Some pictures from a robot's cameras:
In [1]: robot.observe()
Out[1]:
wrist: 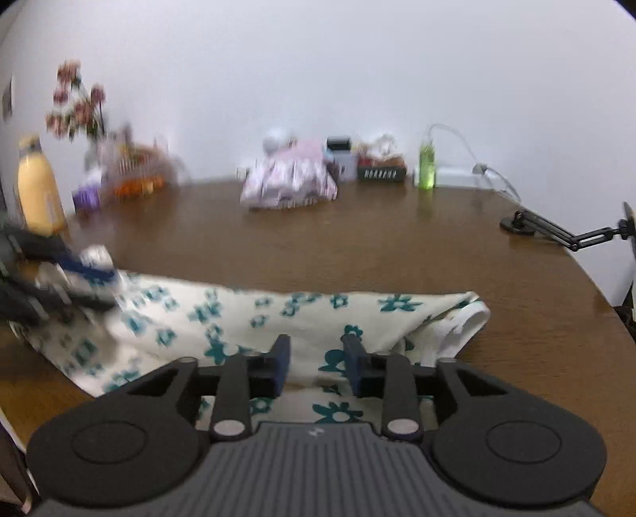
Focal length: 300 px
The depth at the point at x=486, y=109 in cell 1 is 54.0 cm.
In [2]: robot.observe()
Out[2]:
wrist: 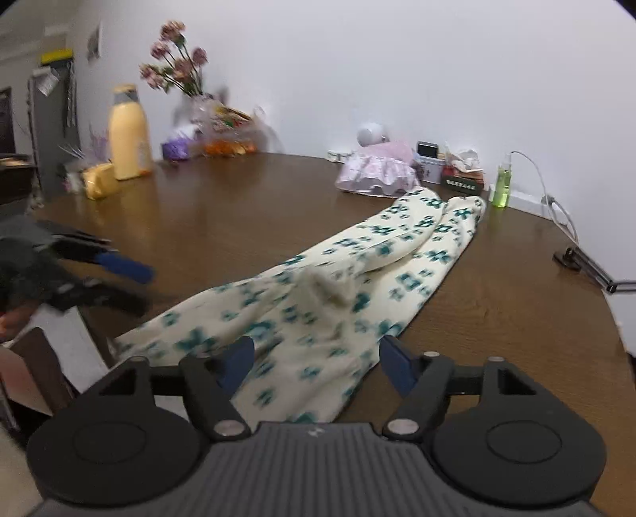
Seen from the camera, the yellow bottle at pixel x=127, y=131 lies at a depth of 67.9 cm.
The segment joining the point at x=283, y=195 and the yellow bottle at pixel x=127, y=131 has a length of 58.9 cm.
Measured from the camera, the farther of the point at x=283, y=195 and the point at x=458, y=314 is the point at x=283, y=195.
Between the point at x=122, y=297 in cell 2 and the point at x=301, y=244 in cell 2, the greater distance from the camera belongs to the point at x=301, y=244 in cell 2.
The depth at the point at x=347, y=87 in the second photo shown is 73.3 cm.
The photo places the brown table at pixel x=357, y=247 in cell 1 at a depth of 35.3 cm.
